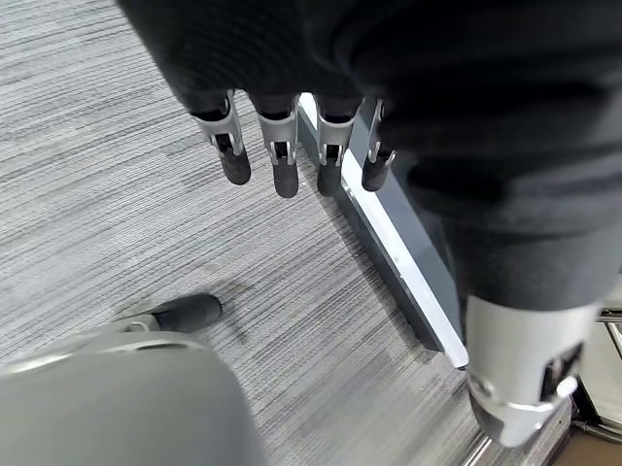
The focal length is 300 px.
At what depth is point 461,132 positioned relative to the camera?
70 mm

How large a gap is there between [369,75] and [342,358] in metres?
0.59

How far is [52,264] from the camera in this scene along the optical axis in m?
0.48

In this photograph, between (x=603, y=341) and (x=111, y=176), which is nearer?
(x=111, y=176)

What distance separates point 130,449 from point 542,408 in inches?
6.74

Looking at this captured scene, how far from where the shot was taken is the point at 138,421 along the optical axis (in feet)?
0.44

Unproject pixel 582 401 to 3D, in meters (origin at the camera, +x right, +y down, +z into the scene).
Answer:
(0.652, 0.373, 0.746)

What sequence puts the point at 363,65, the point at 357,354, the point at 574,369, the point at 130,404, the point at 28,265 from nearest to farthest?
the point at 363,65 → the point at 574,369 → the point at 130,404 → the point at 28,265 → the point at 357,354

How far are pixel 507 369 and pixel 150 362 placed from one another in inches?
7.41

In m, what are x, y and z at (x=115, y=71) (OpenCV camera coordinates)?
(-0.360, -0.319, 0.541)

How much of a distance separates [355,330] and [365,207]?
255 mm

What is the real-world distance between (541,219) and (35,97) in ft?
2.35

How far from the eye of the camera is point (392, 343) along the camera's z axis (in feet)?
2.11

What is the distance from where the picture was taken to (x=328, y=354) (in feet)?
1.97

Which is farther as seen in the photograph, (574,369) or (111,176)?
(111,176)

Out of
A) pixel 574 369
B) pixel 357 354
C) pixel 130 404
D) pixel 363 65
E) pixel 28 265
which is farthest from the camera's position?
pixel 357 354

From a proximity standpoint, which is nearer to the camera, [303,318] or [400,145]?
[400,145]

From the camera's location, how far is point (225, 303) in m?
0.56

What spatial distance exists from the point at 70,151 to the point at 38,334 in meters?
0.30

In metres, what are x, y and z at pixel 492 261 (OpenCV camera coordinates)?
(0.053, 0.003, 0.092)

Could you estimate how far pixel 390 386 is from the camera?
627 mm

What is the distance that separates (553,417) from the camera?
73.1 centimetres

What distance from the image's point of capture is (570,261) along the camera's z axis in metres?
0.08
